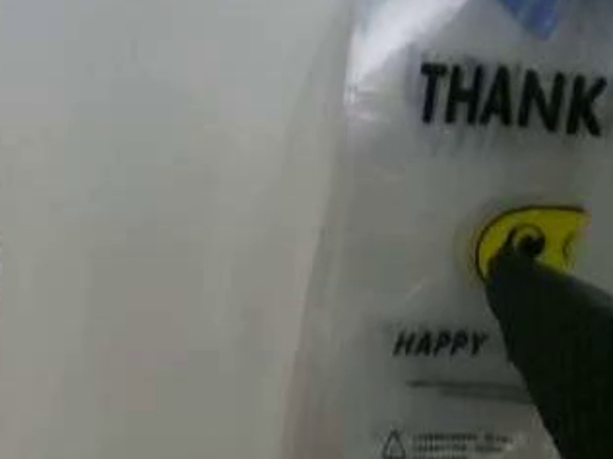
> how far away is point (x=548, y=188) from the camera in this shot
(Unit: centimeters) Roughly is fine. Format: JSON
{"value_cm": 49}
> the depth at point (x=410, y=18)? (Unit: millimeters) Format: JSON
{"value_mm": 441}
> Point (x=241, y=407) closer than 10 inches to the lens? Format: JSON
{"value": false}
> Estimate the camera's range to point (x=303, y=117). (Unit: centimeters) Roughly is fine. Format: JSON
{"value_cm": 48}
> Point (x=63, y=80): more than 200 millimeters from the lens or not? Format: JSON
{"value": true}
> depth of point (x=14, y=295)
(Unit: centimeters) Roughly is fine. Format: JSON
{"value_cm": 47}
